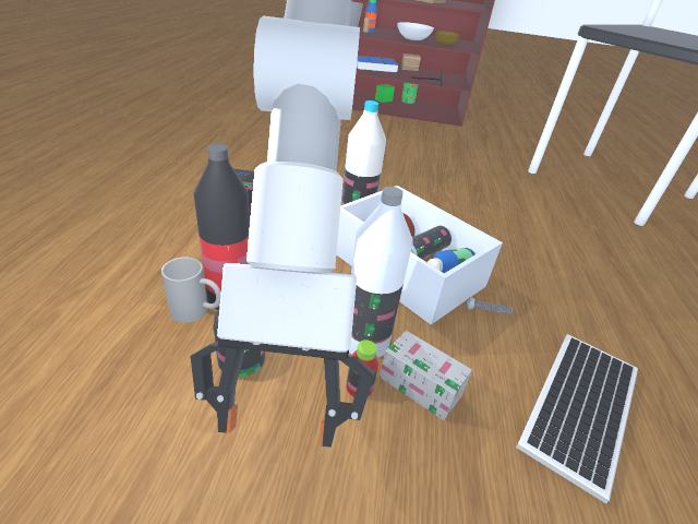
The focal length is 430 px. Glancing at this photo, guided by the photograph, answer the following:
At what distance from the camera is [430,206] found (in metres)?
0.996

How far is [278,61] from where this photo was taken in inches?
10.62

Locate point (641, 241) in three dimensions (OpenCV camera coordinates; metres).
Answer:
(0.820, -0.056, 1.206)

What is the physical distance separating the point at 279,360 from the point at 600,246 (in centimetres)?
92.7

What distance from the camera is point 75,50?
218.3 centimetres

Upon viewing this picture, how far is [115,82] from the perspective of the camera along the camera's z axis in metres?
1.847

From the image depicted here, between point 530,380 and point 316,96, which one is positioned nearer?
point 316,96

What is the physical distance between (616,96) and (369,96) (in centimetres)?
101.7

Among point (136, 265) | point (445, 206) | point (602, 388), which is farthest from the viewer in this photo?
point (445, 206)

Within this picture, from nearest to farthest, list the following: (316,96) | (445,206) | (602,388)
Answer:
(316,96) < (602,388) < (445,206)

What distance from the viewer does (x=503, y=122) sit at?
194.9 centimetres

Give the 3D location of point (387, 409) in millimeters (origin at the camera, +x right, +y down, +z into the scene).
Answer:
(62, 236, 687)

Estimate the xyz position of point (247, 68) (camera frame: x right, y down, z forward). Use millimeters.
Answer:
(-533, -1012, 2249)

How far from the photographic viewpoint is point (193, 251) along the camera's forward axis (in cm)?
96.3

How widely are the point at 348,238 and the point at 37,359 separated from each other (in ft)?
1.973

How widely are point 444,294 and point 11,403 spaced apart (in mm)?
717

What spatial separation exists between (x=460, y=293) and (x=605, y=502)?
41.0 centimetres

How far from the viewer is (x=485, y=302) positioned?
894 mm

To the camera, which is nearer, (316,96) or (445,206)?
(316,96)

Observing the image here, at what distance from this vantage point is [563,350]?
0.813 meters

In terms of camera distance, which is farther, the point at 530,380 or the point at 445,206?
the point at 445,206

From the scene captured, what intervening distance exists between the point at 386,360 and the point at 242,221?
33.5 cm

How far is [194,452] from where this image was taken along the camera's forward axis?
1.971 feet
